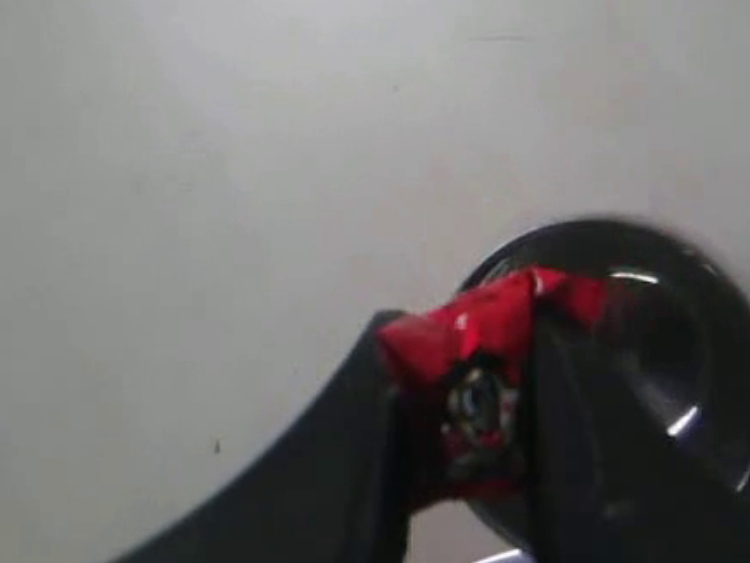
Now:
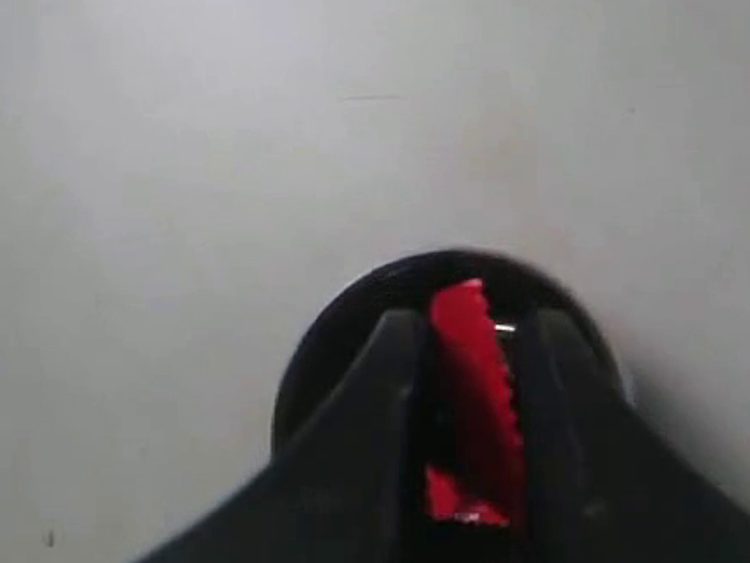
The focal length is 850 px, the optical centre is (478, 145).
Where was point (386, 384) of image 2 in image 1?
on the gripper
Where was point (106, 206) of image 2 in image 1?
[246, 155]
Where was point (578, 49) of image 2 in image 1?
out of view
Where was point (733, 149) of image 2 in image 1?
out of view
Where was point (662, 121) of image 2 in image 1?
out of view
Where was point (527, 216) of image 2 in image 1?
[658, 166]
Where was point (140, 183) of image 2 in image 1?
[276, 134]
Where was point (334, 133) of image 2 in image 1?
[459, 83]
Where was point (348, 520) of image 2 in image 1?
on the gripper
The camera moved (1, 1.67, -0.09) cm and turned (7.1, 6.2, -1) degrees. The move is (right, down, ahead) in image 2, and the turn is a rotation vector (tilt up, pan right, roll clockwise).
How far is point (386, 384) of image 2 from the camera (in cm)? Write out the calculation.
Match in image 1: it moves with the camera, so can't triangulate
Depth by eye ~ 9.3 cm
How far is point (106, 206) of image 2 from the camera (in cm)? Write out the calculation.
Match in image 1: (246, 155)
Lens distortion: small
Without the rotation = (246, 155) rotated by (-7.1, -6.2, 1) degrees = (140, 258)
Disparity in y = 258 - 206 = 52 px
Pixels from centre = 258 - 145 = 113 px
Depth = (focal length * move down - pixels from centre * move ahead) / disparity = (850 * 1.67 - 113 * (-0.09)) / 52 = (1419.5 - (-10.17)) / 52 = 1429.67 / 52 = 27.5 cm
